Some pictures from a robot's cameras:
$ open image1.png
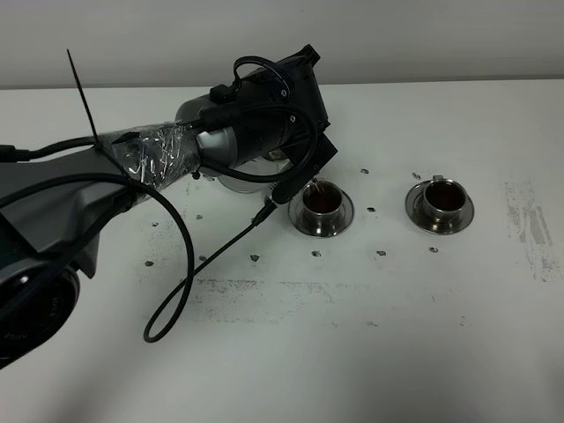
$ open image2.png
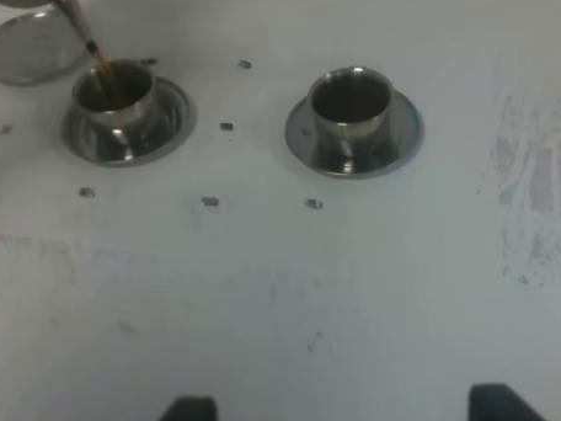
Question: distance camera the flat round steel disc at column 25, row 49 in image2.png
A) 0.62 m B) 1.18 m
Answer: A

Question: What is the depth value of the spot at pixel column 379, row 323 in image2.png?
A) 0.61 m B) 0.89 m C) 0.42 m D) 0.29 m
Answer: C

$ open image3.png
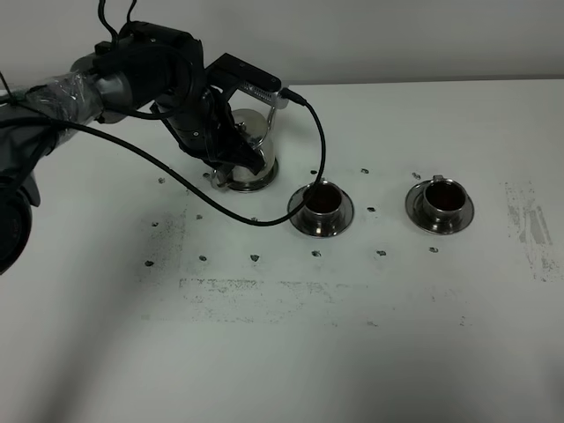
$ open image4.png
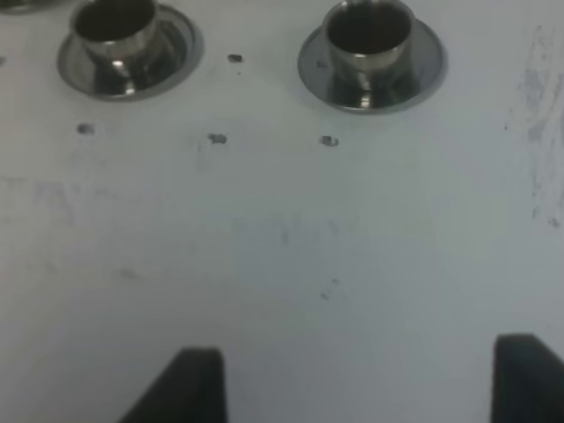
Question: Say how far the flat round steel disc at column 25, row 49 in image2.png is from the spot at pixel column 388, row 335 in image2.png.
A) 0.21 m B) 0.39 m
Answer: B

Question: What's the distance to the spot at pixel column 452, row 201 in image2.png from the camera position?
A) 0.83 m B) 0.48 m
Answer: B

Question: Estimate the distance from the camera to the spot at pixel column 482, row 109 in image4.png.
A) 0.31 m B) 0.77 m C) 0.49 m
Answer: C

